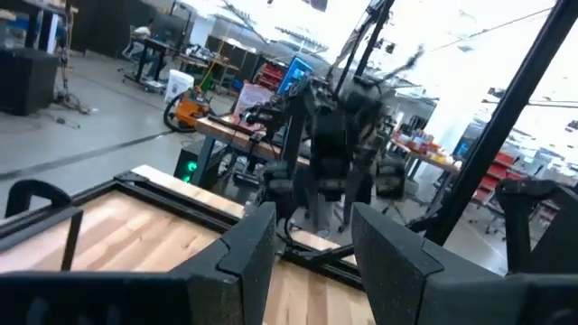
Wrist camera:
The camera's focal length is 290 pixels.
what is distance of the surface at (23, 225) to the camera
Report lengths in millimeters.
477 mm
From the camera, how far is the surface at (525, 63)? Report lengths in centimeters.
57.5 cm
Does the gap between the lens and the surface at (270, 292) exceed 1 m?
no
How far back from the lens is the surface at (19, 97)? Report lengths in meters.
2.876 m
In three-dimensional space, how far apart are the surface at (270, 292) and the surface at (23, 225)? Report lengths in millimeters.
438 mm
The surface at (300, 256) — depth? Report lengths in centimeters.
69.6 cm
